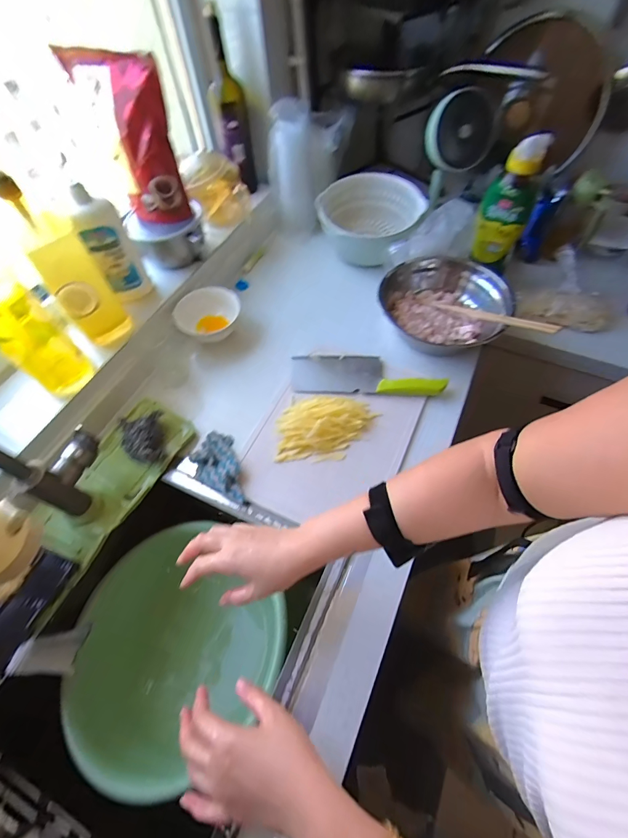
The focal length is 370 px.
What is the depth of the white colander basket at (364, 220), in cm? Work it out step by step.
Endpoints: (315, 207), (428, 207)
Physical size ≈ 26.3 cm
Size in pixels = 428 - 315 = 113 px
Depth = focal length · physical size / size in pixels = 370 · 26.3 / 113 = 86.1 cm
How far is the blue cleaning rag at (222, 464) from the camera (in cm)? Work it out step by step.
Endpoints: (213, 431), (234, 502)
Physical size ≈ 12.0 cm
Size in pixels = √((234 - 213)² + (502 - 431)²) = 74 px
Depth = focal length · physical size / size in pixels = 370 · 12.0 / 74 = 60.0 cm
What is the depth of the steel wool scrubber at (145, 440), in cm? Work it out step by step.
Endpoints: (153, 410), (153, 464)
Physical size ≈ 9.0 cm
Size in pixels = 464 - 410 = 54 px
Depth = focal length · physical size / size in pixels = 370 · 9.0 / 54 = 61.7 cm
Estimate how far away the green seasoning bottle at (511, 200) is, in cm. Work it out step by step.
Endpoints: (539, 133), (482, 264)
Physical size ≈ 28.0 cm
Size in pixels = √((539 - 482)² + (264 - 133)²) = 143 px
Depth = focal length · physical size / size in pixels = 370 · 28.0 / 143 = 72.4 cm
